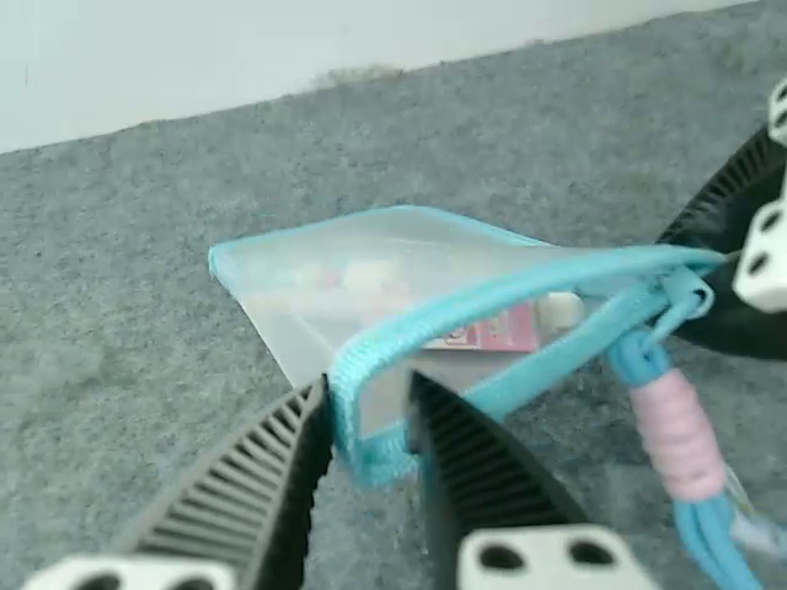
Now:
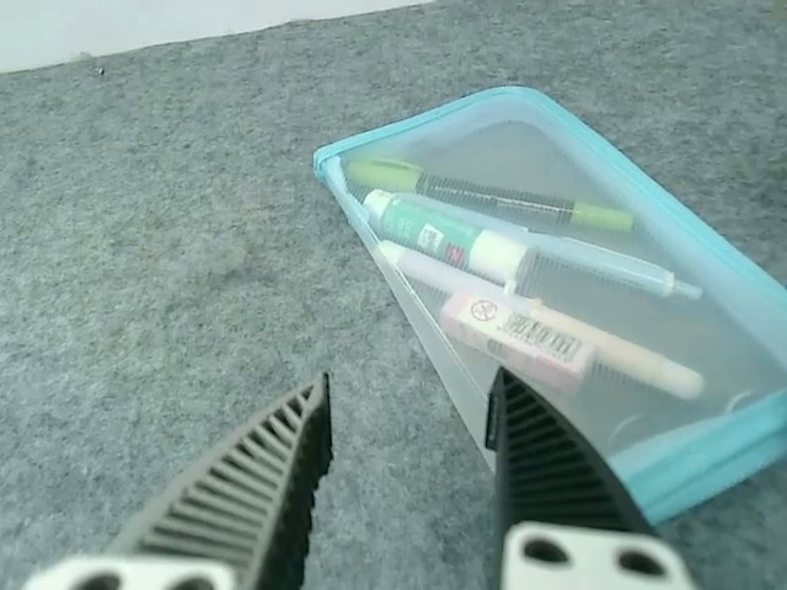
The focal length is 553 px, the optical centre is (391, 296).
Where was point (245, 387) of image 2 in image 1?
[106, 497]
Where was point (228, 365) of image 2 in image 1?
[88, 477]
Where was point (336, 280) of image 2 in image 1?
[196, 374]
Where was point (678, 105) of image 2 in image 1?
[493, 182]
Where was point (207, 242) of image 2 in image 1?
[62, 352]
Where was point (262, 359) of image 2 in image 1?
[124, 465]
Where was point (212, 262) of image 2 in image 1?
[66, 372]
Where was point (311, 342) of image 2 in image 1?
[174, 440]
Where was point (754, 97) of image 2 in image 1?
[553, 171]
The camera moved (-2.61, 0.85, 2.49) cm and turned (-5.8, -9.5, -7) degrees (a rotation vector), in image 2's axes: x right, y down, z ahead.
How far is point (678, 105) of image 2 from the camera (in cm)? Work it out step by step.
In image 1: (493, 182)
Lens distortion: small
Corrected for the turn = (493, 182) rotated by (5.8, 9.5, 7) degrees = (614, 135)
Shift in x = 614 - 678 = -64 px
Pixels from centre = 614 - 391 = 223 px
Depth = (focal length * move right - pixels from centre * move ahead) / shift = (553 * (-2.61) - 223 * 2.49) / (-64) = (-1443.33 - 555.27) / (-64) = -1998.6 / (-64) = 31.2 cm
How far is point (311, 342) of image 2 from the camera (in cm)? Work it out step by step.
In image 1: (174, 440)
Lens distortion: small
Corrected for the turn = (174, 440) rotated by (5.8, 9.5, 7) degrees = (266, 356)
Shift in x = 266 - 311 = -45 px
Pixels from centre = 266 - 391 = -125 px
Depth = (focal length * move right - pixels from centre * move ahead) / shift = (553 * (-2.61) - (-125) * 2.49) / (-45) = (-1443.33 - (-311.25)) / (-45) = -1132.08 / (-45) = 25.2 cm
